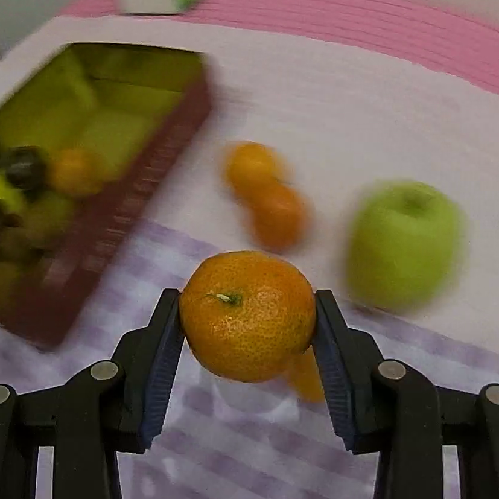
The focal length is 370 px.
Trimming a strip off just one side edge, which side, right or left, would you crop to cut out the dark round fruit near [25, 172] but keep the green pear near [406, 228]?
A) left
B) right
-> A) left
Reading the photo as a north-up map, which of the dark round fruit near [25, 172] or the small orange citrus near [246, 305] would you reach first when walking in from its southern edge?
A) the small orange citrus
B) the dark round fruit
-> A) the small orange citrus
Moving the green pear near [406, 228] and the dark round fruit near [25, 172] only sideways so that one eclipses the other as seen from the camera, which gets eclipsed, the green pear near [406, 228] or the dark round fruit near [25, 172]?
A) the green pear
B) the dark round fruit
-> B) the dark round fruit
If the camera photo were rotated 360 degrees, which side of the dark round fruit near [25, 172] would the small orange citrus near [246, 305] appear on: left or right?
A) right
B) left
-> A) right
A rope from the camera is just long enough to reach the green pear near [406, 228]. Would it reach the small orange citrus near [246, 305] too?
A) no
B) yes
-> B) yes
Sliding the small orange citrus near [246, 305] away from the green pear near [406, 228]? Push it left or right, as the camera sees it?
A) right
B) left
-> B) left
